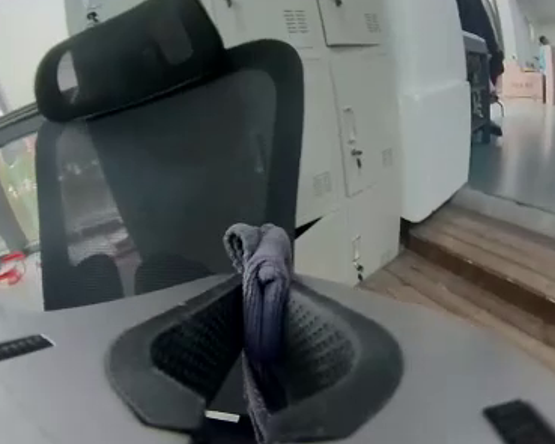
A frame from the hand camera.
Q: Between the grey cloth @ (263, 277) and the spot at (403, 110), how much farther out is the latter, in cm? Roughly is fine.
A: 60
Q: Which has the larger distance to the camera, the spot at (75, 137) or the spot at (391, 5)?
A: spot at (391, 5)
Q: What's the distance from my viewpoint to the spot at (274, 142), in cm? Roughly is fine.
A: 27
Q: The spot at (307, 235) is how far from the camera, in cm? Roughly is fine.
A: 71
